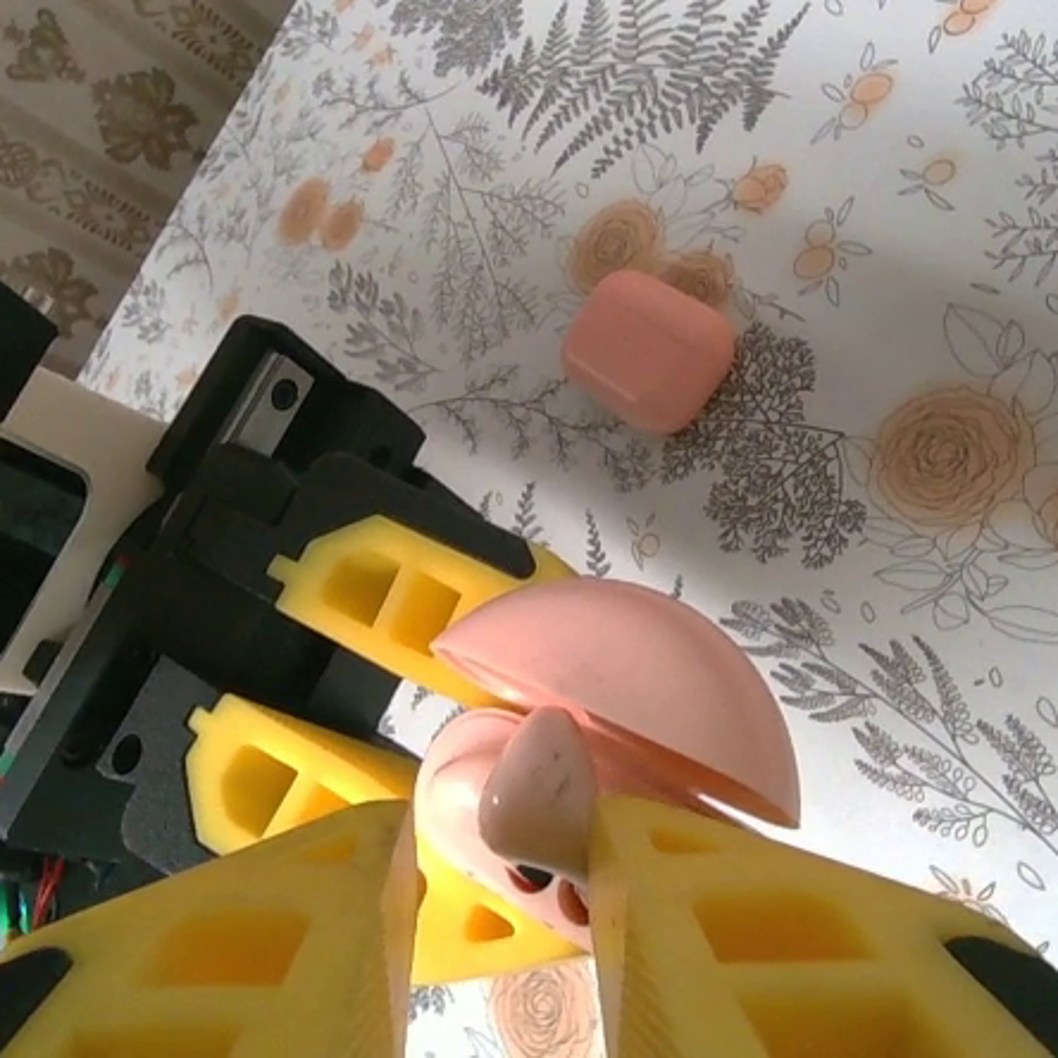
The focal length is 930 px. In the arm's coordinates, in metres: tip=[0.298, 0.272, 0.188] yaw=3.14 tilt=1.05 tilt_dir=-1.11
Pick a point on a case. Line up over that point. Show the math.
Case: pixel (484, 785)
Where the gripper would land: (514, 841)
Gap right in the image: about -0.008 m
Gap up in the image: about 0.007 m
Image right, in the arm's axes = (cos(yaw), sin(yaw)) = (cos(3.14), sin(3.14)) = (-1.000, 0.002)
Image up, in the arm's axes = (-sin(yaw), cos(yaw)) = (-0.002, -1.000)
Move = gap right * image right + gap up * image up = -0.008 * (-1.000, 0.002) + 0.007 * (-0.002, -1.000) = (0.008, -0.007) m
Goal = tip + move = (0.298, 0.272) + (0.008, -0.007) = (0.306, 0.265) m
Length of the move = sqrt(0.008^2 + (-0.007)^2) = 0.011 m
Lined up before the move (within 0.02 m)? 0.011 < 0.02, so yes
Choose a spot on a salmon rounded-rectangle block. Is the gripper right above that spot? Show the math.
Salmon rounded-rectangle block: pixel (651, 349)
Where the gripper would land: (514, 841)
Gap right in the image: about -0.051 m, ignoring height (the point only appears right of the landing spot because of the viewpoint)
Gap up in the image: about 0.159 m
Image right, in the arm's axes = (cos(yaw), sin(yaw)) = (cos(3.14), sin(3.14)) = (-1.000, 0.002)
Image up, in the arm's axes = (-sin(yaw), cos(yaw)) = (-0.002, -1.000)
Move = gap right * image right + gap up * image up = -0.051 * (-1.000, 0.002) + 0.159 * (-0.002, -1.000) = (0.051, -0.159) m
Goal = tip + move = (0.298, 0.272) + (0.051, -0.159) = (0.349, 0.113) m
Length of the move = sqrt(0.051^2 + (-0.159)^2) = 0.167 m
Lined up (within 0.02 m)? 0.167 >= 0.02, so no
